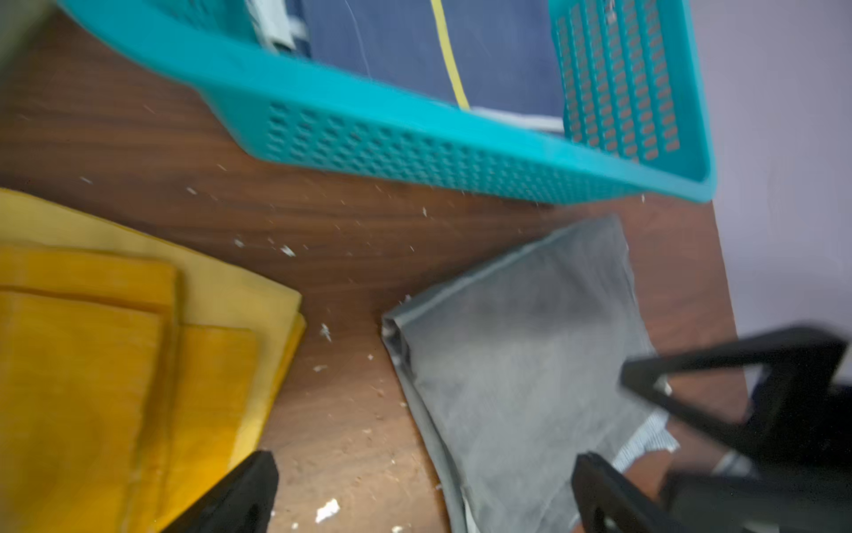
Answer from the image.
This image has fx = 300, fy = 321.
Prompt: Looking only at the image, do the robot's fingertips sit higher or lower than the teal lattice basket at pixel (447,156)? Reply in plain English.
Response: In the image, the robot's fingertips appear lower than the teal lattice basket at pixel (447,156).

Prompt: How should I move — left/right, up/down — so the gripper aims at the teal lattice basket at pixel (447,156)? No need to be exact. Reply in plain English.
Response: 1 cm to the right and 7 cm up.

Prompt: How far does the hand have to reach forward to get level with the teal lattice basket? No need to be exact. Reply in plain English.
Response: Still 10 cm.

